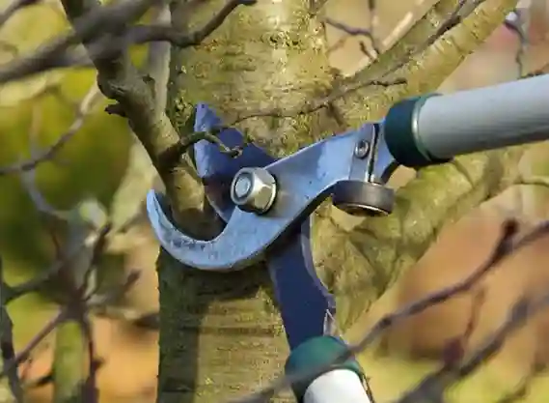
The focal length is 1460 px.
Q1. Depth check: which is nearer the camera, the green rubber grip at (407, 133) or the blue metal blade at (285, 258)?
A1. green rubber grip

Q2. Width of the blue metal blade at (285, 258) greater than 2.2 cm?
A2. Yes

Q3. Is the width of the curved cutting blade at (222, 162) above 3.2 cm?
A3. Yes

Q4. Need to know how long the blue metal blade at (285, 258) is before moving on. Report lengths in cm. A rough figure will do. Digits only.
A4. 14

